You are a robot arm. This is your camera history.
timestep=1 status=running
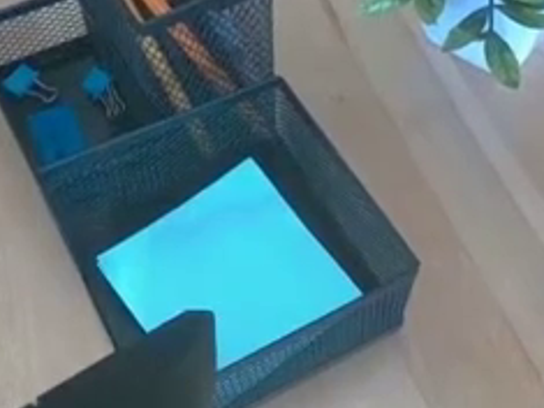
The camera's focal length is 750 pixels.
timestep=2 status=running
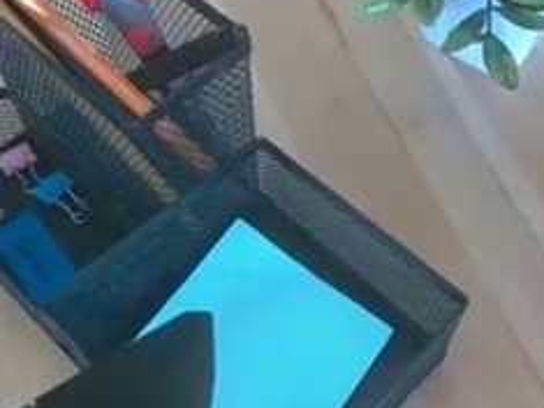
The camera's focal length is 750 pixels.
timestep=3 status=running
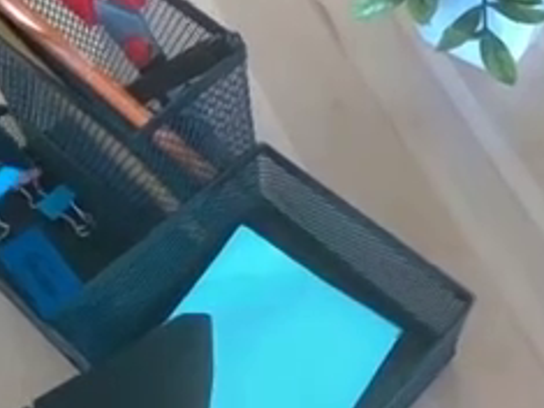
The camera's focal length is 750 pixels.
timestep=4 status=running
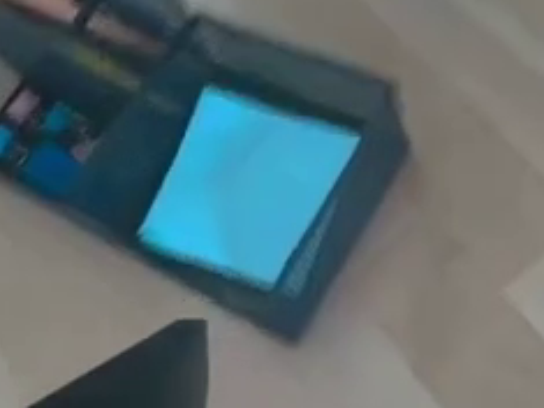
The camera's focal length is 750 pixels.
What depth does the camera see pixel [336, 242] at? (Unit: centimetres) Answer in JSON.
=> {"estimate_cm": 31.1}
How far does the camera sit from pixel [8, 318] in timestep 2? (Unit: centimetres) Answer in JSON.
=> {"estimate_cm": 30.6}
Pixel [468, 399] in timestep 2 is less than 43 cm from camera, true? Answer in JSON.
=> {"estimate": true}
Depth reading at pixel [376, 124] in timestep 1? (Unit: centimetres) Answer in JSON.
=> {"estimate_cm": 35.8}
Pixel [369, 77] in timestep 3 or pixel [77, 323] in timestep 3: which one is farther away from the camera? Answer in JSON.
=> {"estimate": "pixel [369, 77] in timestep 3"}
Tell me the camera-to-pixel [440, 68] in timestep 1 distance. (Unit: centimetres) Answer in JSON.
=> {"estimate_cm": 37.7}
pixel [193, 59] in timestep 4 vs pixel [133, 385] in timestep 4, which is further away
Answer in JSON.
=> {"estimate": "pixel [193, 59] in timestep 4"}
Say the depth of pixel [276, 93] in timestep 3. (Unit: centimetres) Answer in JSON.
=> {"estimate_cm": 37.2}
